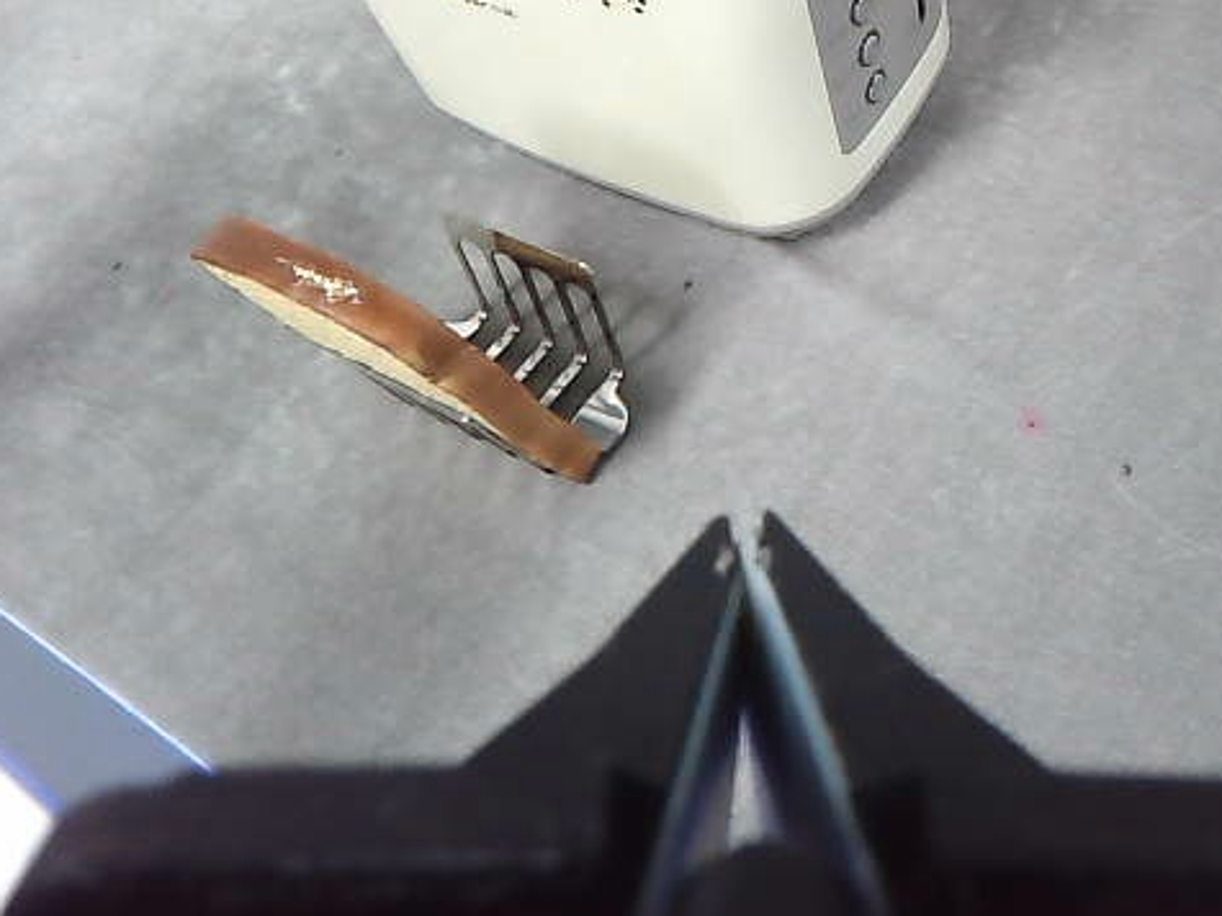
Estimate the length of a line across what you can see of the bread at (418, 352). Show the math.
Actual span ≈ 15.9 cm
Edge pixels: (211, 232), (598, 457)
Span in pixels = √((598 − 211)² + (457 − 232)²) = 448 px
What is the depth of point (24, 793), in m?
0.443
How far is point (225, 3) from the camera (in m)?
0.671
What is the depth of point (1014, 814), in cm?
5.6
